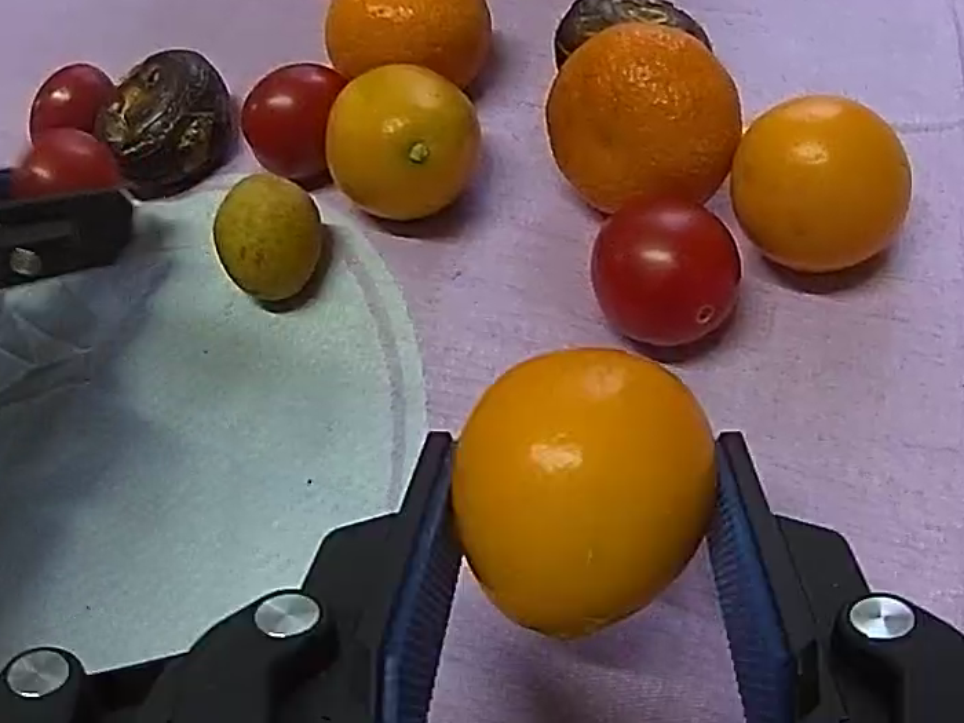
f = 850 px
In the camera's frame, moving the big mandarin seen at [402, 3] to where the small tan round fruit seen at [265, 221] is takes 2.4 cm to the left, 5.7 cm down and 3.1 cm back.
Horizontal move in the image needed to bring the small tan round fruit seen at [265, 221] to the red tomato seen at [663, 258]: right.
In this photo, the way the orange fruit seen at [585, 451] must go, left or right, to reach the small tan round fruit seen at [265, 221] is left.
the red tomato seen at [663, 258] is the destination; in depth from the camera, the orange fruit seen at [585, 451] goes farther
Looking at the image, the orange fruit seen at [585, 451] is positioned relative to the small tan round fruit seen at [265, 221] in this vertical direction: down.
